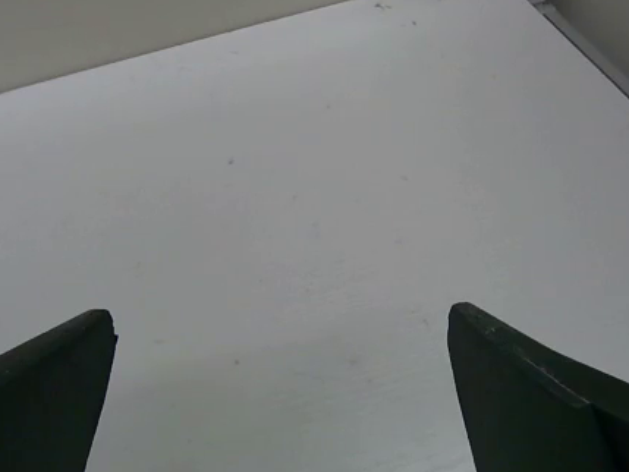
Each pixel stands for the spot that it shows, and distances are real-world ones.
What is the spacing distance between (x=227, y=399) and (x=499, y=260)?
0.160 metres

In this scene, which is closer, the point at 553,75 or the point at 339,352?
the point at 339,352

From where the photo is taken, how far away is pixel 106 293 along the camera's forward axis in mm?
336

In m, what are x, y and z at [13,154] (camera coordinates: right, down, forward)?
(-0.230, -0.062, 0.437)

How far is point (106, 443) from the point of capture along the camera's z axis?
27.6 centimetres

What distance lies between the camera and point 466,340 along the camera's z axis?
133 millimetres

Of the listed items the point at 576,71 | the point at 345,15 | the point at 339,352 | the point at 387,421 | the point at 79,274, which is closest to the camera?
the point at 387,421

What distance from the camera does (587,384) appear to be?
0.298ft

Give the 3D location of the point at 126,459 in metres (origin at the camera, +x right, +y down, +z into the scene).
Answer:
(-0.089, 0.106, 0.269)

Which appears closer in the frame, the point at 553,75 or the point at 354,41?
the point at 553,75

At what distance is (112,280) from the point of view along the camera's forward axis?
0.341m

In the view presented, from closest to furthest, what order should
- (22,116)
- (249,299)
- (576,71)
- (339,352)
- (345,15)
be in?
(339,352) < (249,299) < (576,71) < (22,116) < (345,15)

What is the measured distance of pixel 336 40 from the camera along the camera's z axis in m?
0.476

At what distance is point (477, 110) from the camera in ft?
1.300

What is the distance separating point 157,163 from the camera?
1.330 feet

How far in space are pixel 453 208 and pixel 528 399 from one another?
0.829ft

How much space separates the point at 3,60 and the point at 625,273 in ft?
1.608

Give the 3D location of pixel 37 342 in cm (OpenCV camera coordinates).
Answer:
(-5.6, 2.1, 11.4)

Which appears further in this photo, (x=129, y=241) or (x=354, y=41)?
(x=354, y=41)

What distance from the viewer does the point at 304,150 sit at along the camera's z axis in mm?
393

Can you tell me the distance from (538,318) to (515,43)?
244mm

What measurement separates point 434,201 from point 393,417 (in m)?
0.137

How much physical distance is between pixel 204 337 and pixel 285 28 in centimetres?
30.3
